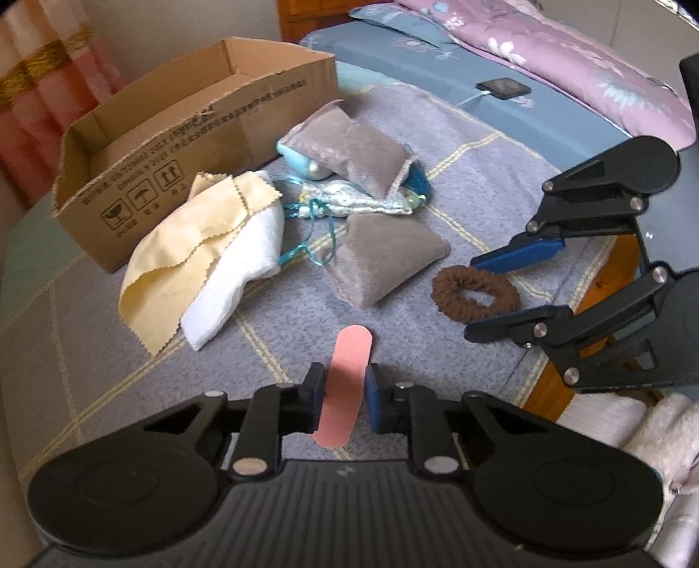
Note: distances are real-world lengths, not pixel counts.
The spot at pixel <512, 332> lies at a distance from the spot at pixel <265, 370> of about 13 cm.
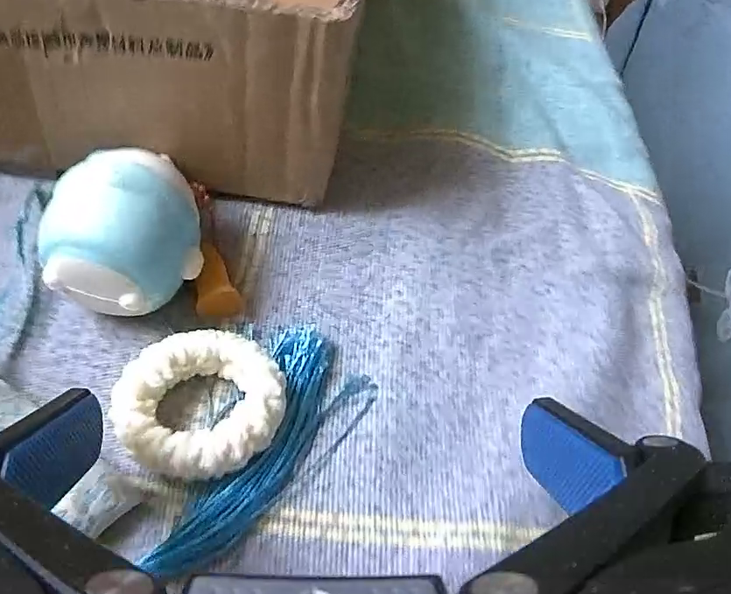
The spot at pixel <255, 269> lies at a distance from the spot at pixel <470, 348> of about 7 cm.
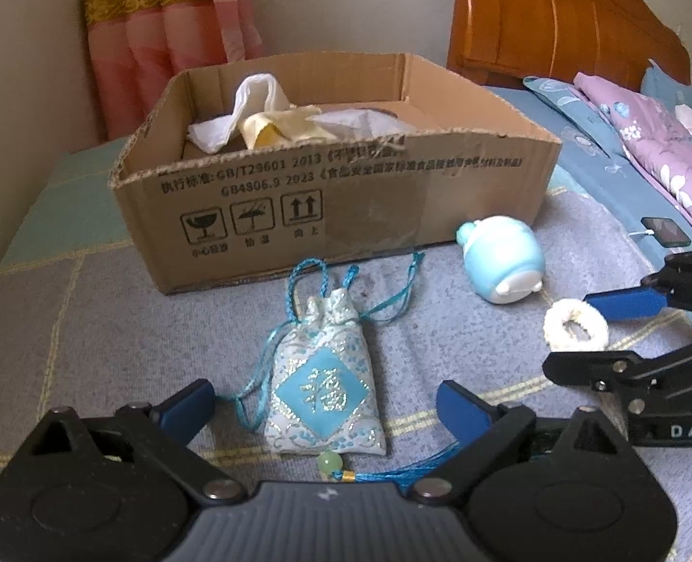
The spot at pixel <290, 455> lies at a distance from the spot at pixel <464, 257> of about 14 cm.
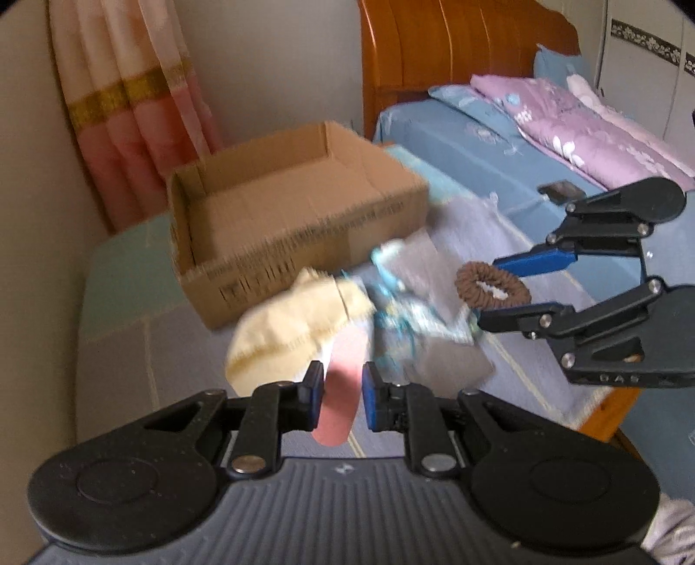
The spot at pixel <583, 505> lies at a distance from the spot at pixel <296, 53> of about 128 cm.
